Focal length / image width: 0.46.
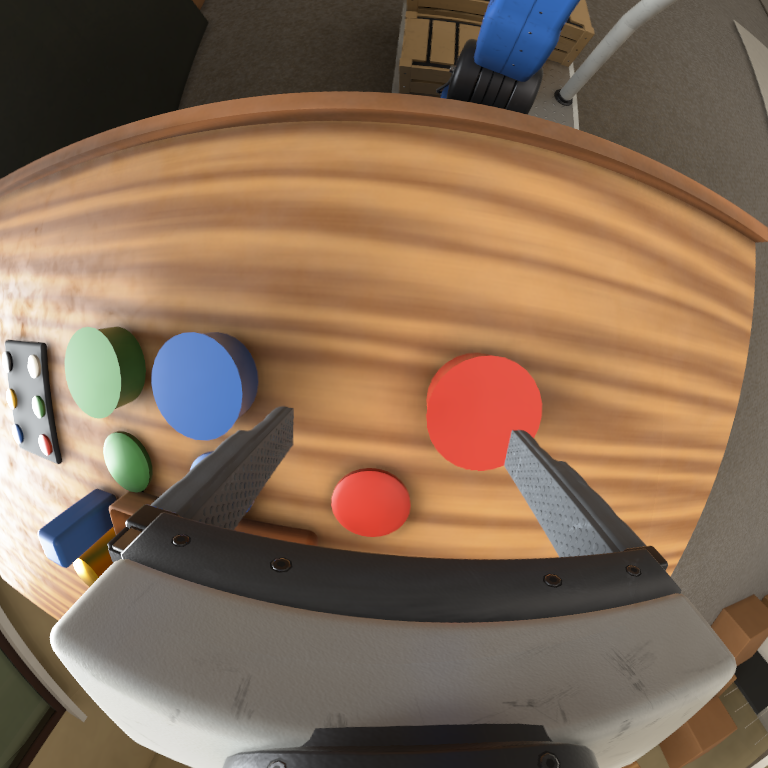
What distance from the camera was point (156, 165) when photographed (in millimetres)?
282

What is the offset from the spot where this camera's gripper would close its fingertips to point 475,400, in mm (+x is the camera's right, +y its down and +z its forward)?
(62, -19, 70)

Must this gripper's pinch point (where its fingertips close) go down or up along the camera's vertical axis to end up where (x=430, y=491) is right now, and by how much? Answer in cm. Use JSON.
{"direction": "down", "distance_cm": 7.7}

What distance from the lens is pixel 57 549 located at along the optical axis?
0.817 feet

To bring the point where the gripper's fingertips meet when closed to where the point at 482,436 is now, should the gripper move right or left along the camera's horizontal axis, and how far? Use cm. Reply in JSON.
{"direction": "right", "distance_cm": 7.0}

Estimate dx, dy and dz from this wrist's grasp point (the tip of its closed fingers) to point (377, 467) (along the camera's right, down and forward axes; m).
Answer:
(-0.017, 0.050, 0.139)

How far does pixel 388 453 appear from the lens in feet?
1.119

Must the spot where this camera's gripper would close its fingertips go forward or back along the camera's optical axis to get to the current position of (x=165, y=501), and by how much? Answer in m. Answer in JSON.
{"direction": "back", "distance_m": 0.112}

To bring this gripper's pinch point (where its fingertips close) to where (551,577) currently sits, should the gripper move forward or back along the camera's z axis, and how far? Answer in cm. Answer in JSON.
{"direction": "back", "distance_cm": 14.1}

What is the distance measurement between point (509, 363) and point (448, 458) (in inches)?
3.62

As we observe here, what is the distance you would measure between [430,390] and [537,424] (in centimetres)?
9.7

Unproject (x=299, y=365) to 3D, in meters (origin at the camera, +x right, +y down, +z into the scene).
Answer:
(-0.079, -0.017, 0.325)

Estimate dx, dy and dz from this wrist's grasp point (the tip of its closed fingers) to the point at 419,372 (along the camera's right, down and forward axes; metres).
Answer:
(0.022, -0.042, 0.117)

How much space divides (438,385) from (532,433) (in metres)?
0.092

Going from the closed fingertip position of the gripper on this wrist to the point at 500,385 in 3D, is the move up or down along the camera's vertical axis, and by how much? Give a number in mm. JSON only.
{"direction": "up", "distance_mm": 31}

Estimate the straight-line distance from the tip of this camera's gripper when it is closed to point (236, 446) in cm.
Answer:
9.8

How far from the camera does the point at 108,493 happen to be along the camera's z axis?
36.4 centimetres

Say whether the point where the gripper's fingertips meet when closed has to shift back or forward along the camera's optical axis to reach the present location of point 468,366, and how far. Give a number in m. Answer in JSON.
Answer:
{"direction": "forward", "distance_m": 0.064}

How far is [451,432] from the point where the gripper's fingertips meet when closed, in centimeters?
8.8

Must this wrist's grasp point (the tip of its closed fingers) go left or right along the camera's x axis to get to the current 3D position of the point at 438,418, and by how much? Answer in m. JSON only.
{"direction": "right", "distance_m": 0.033}
